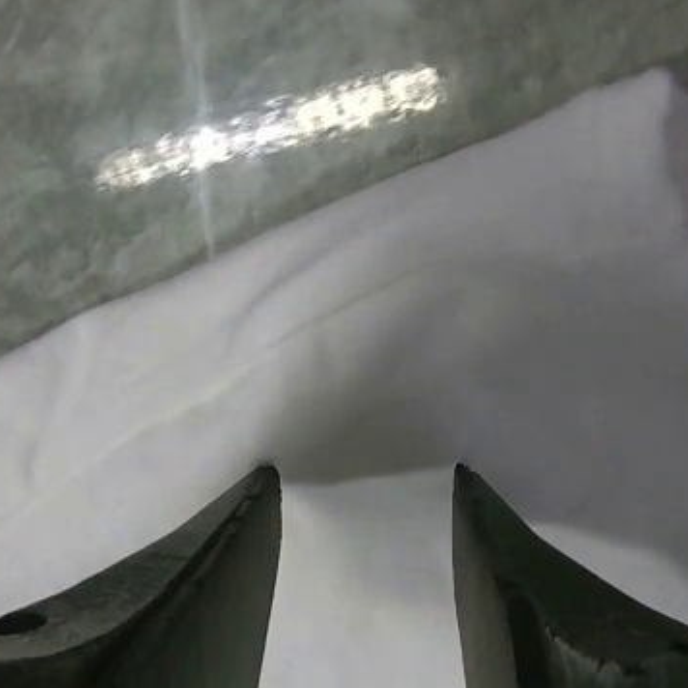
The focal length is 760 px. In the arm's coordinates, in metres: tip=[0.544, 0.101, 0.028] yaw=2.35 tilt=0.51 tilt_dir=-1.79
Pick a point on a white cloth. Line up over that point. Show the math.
White cloth: pixel (536, 308)
Going straight down, the gripper lands at: (377, 463)
Offset right in the image: about 0.029 m
Offset up in the image: about 0.037 m
Image right, in the arm's axes = (cos(yaw), sin(yaw)) = (cos(2.35), sin(2.35)) = (-0.703, 0.711)
Image up, in the arm's axes = (-sin(yaw), cos(yaw)) = (-0.711, -0.703)
Move = offset right * image right + offset up * image up = 0.029 * (-0.703, 0.711) + 0.037 * (-0.711, -0.703) = (-0.047, -0.005) m
New position = tip + move = (0.544, 0.101) + (-0.047, -0.005) = (0.497, 0.096) m
Length of the move = sqrt((-0.047)^2 + (-0.005)^2) = 0.047 m
Lined up to begin with (within 0.02 m)? 0.047 >= 0.02, so no
